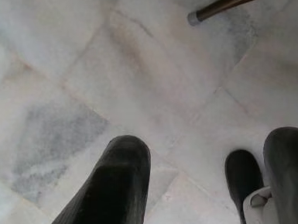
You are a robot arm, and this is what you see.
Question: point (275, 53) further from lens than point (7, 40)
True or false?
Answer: false

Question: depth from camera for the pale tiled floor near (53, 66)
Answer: approx. 709 mm

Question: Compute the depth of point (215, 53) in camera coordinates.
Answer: approx. 643 mm

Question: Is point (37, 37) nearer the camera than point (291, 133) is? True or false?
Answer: false

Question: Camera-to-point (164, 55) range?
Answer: approx. 664 mm

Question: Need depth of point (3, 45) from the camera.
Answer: approx. 733 mm

